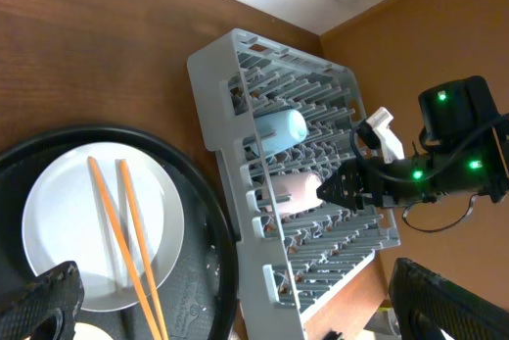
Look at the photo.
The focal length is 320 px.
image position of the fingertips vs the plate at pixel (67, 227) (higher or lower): lower
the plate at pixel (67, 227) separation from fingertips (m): 0.307
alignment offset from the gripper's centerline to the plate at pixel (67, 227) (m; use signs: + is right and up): -0.184, -0.138
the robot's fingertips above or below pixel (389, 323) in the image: above
